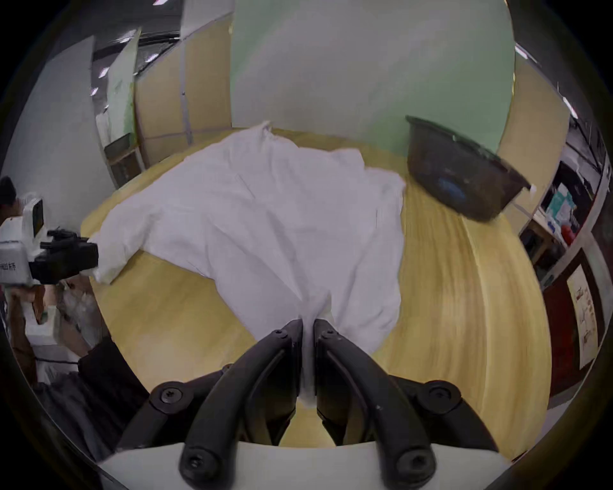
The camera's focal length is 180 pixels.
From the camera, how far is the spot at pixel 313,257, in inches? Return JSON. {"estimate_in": 7.5}
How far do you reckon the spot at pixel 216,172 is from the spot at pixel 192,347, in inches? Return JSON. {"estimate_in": 12.6}
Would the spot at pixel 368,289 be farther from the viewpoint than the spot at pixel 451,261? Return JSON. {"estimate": false}
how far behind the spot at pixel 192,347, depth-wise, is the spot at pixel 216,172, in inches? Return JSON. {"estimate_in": 7.5}
